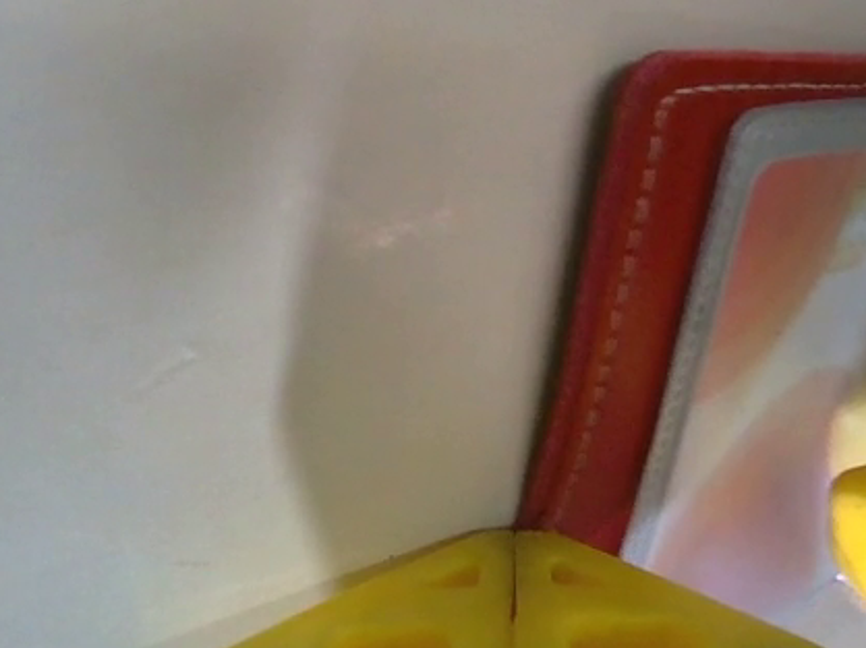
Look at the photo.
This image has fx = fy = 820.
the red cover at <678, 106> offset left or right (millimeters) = right 14
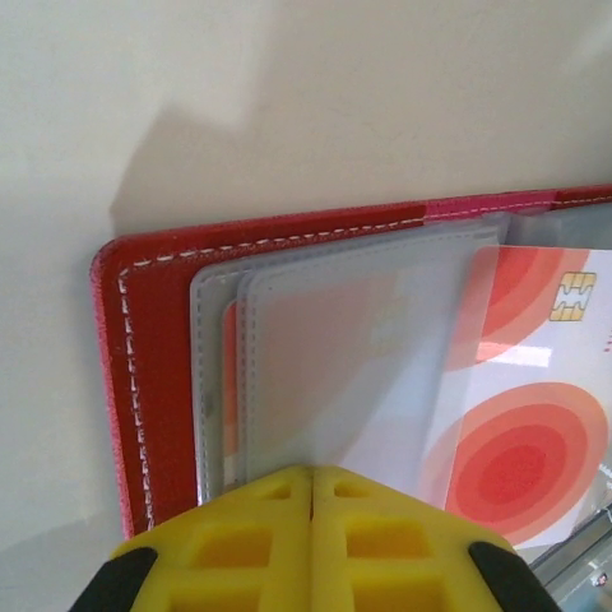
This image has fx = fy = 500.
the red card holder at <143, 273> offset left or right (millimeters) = left 22
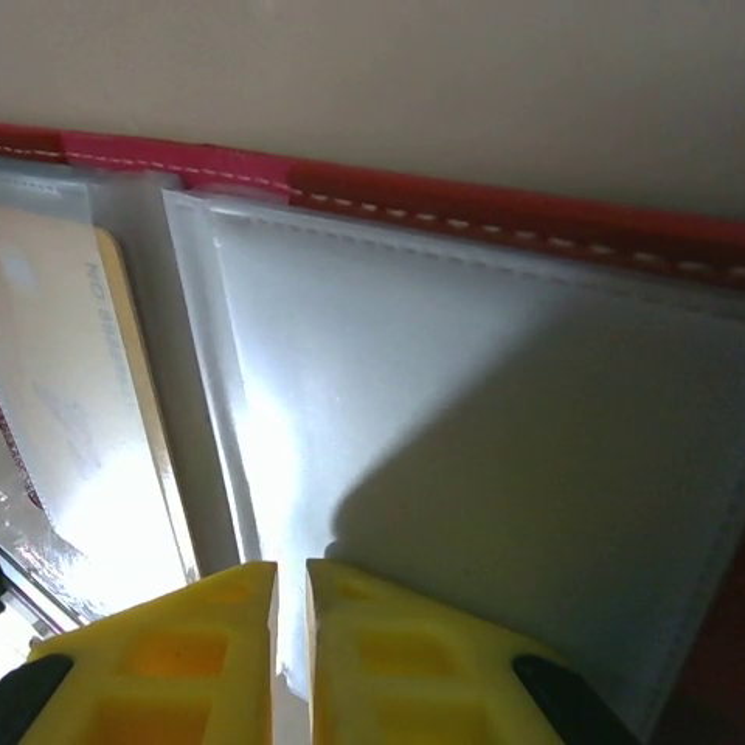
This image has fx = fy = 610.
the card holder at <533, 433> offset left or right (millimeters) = right 22
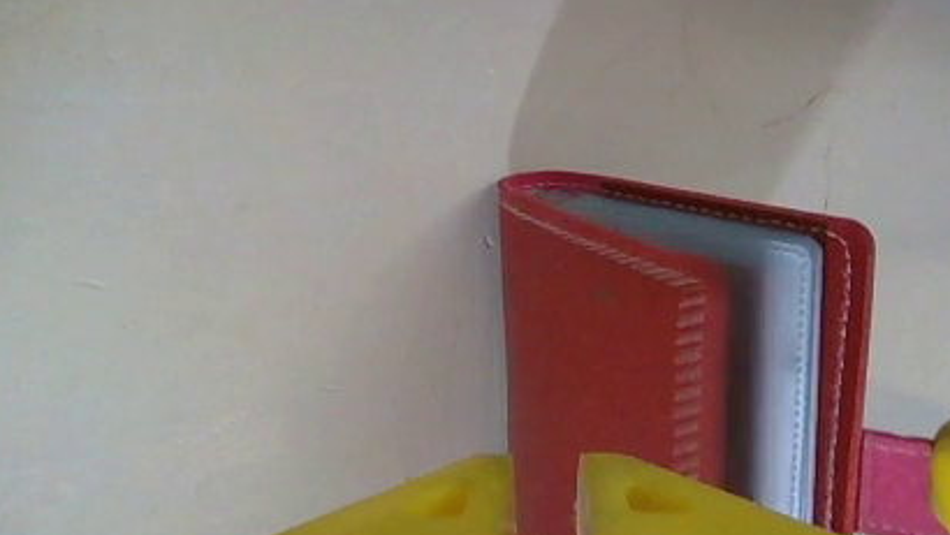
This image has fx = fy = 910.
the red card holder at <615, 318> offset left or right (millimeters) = right 13
